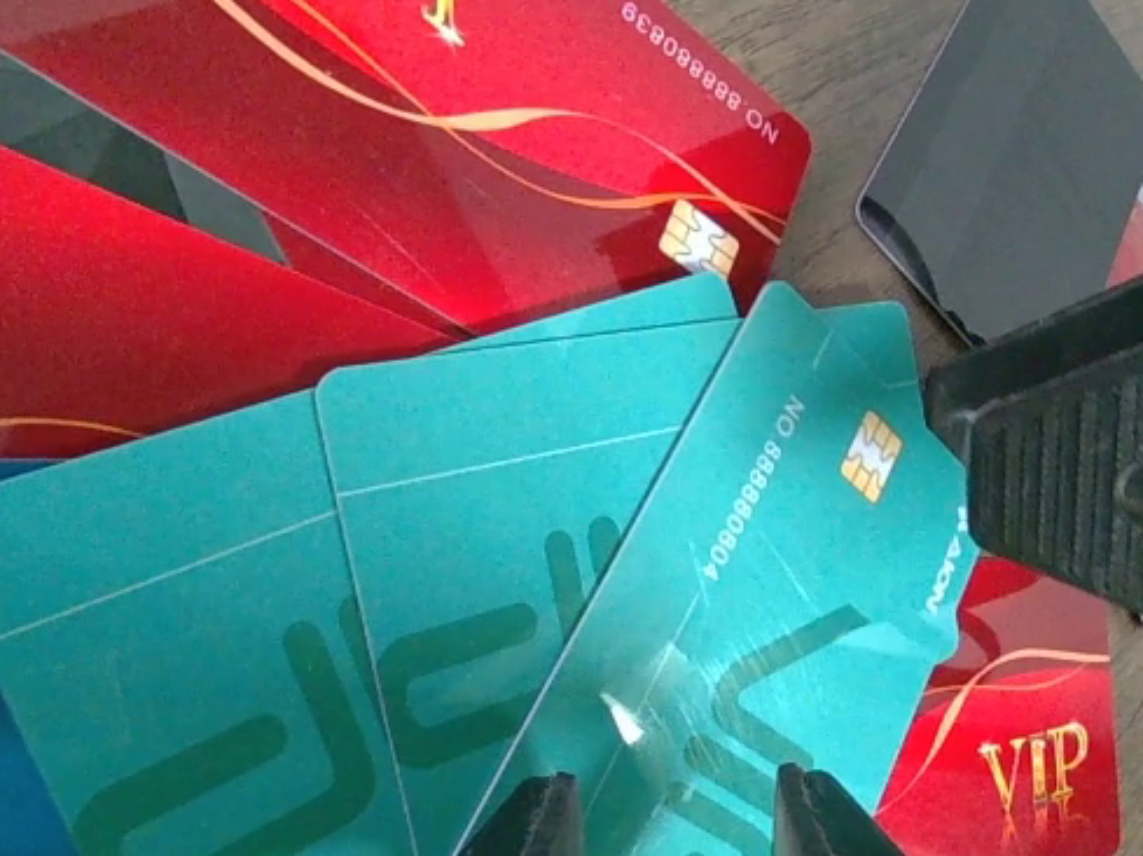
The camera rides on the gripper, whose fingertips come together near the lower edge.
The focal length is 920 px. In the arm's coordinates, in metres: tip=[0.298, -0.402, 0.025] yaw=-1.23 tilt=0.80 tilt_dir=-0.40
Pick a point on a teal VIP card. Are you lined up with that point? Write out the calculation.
Teal VIP card: at (765, 625)
Going straight down, the gripper lands at: (628, 811)
Error right in the picture ≈ 0.020 m
Error up in the picture ≈ 0.020 m
Picture right, in the arm's axes = (cos(yaw), sin(yaw)) = (cos(-1.23), sin(-1.23)) = (0.334, -0.942)
Picture up, in the arm's axes = (-sin(yaw), cos(yaw)) = (0.942, 0.334)
Move = error right × picture right + error up × picture up = 0.020 × (0.334, -0.942) + 0.020 × (0.942, 0.334) = (0.026, -0.012) m
Target = tip + move = (0.298, -0.402) + (0.026, -0.012) = (0.324, -0.414) m
Distance to move = √(0.026² + (-0.012)²) = 0.029 m
Lined up (within 0.02 m)? 0.029 ≥ 0.02, so no
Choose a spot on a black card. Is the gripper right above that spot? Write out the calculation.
Black card: at (999, 195)
Going straight down, the gripper lands at: (628, 811)
Error right in the picture ≈ 0.075 m
Error up in the picture ≈ 0.093 m
Picture right, in the arm's axes = (cos(yaw), sin(yaw)) = (cos(-1.23), sin(-1.23)) = (0.334, -0.942)
Picture up, in the arm's axes = (-sin(yaw), cos(yaw)) = (0.942, 0.334)
Move = error right × picture right + error up × picture up = 0.075 × (0.334, -0.942) + 0.093 × (0.942, 0.334) = (0.113, -0.040) m
Target = tip + move = (0.298, -0.402) + (0.113, -0.040) = (0.411, -0.442) m
Distance to move = √(0.113² + (-0.040)²) = 0.120 m
Lined up (within 0.02 m)? 0.120 ≥ 0.02, so no
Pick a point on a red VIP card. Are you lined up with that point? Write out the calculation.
Red VIP card: at (463, 101)
Going straight down, the gripper lands at: (628, 811)
Error right in the picture ≈ -0.021 m
Error up in the picture ≈ 0.079 m
Picture right, in the arm's axes = (cos(yaw), sin(yaw)) = (cos(-1.23), sin(-1.23)) = (0.334, -0.942)
Picture up, in the arm's axes = (-sin(yaw), cos(yaw)) = (0.942, 0.334)
Move = error right × picture right + error up × picture up = -0.021 × (0.334, -0.942) + 0.079 × (0.942, 0.334) = (0.067, 0.046) m
Target = tip + move = (0.298, -0.402) + (0.067, 0.046) = (0.365, -0.356) m
Distance to move = √(0.067² + 0.046²) = 0.081 m
Lined up (within 0.02 m)? 0.081 ≥ 0.02, so no
